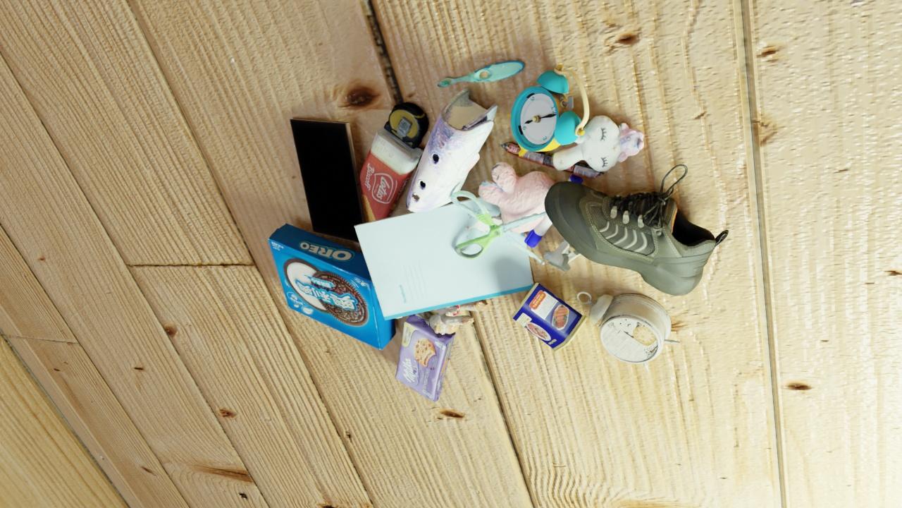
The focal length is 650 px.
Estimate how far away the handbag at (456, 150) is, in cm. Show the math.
Opposite edges: (469, 89), (415, 212)
True size across the view ≈ 19.1 cm
Apparent size = √((469 − 415)² + (212 − 89)²) = 134 px
Distance = focal length × true size ÷ apparent size = 650 × 19.1 ÷ 134 = 92.6 cm
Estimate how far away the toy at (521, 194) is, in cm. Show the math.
Opposite edges: (481, 183), (554, 183)
True size across the view ≈ 10.6 cm
Apparent size = 554 − 481 = 73 px
Distance = focal length × true size ÷ apparent size = 650 × 10.6 ÷ 73 = 94.4 cm
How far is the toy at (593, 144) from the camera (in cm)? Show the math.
Opposite edges: (553, 165), (643, 134)
True size across the view ≈ 12.6 cm
Apparent size = √((643 − 553)² + (165 − 134)²) = 95 px
Distance = focal length × true size ÷ apparent size = 650 × 12.6 ÷ 95 = 86.2 cm
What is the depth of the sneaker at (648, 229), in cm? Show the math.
Opposite edges: (557, 231), (728, 231)
True size across the view ≈ 22.2 cm
Apparent size = 728 − 557 = 171 px
Distance = focal length × true size ÷ apparent size = 650 × 22.2 ÷ 171 = 84.4 cm
